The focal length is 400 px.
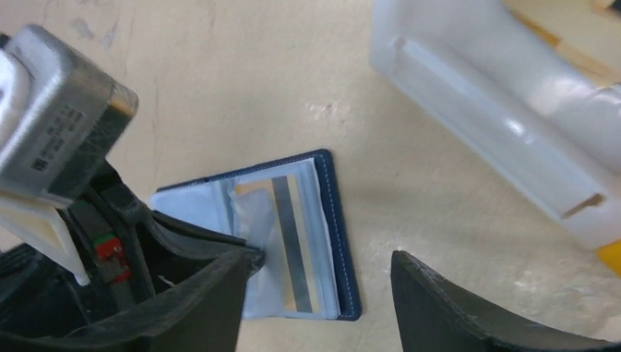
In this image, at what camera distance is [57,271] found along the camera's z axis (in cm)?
15.1

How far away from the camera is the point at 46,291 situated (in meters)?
0.150

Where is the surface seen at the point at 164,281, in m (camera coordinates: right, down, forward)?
(-0.067, 0.049, 0.185)

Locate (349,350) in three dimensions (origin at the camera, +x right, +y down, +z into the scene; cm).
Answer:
(2.4, 10.9, 24.5)

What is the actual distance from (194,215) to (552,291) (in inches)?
9.04

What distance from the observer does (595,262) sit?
0.169 metres

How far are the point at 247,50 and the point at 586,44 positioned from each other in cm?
18.6

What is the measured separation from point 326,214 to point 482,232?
3.42 inches

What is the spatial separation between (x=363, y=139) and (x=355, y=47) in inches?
1.99

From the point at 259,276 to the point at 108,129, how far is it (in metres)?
0.172

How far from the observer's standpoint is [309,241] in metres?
0.245

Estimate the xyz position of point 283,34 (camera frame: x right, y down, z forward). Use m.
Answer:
(-0.016, -0.085, 0.247)

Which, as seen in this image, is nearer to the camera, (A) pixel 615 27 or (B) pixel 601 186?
(B) pixel 601 186

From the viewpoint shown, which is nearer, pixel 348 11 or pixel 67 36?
pixel 348 11

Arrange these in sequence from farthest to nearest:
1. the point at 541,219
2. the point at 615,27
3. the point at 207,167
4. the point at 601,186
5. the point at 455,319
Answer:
the point at 207,167, the point at 541,219, the point at 615,27, the point at 601,186, the point at 455,319

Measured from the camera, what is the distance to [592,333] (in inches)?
6.77

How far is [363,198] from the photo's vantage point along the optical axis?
9.00 inches

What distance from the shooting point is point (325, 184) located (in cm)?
23.6

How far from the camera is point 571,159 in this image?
0.446ft

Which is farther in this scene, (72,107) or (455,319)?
(72,107)

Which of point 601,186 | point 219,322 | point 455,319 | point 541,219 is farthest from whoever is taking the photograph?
point 541,219

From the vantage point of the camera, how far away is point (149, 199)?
13.31 inches

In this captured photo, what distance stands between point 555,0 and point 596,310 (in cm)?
13.4
